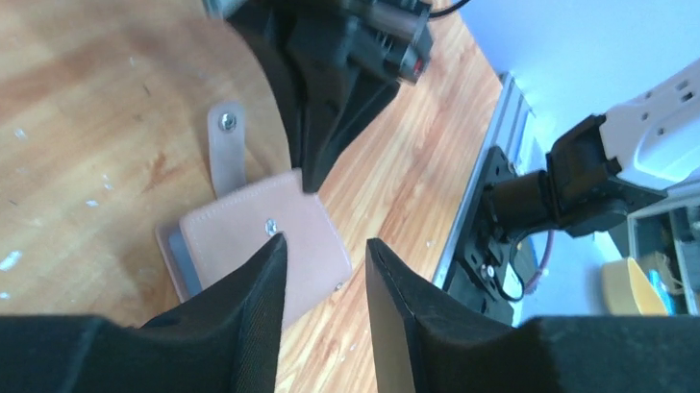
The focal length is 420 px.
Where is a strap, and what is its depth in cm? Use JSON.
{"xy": [227, 147], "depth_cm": 23.7}
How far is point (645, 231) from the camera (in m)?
4.284
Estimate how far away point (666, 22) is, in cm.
53.2
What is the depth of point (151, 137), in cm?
21.5
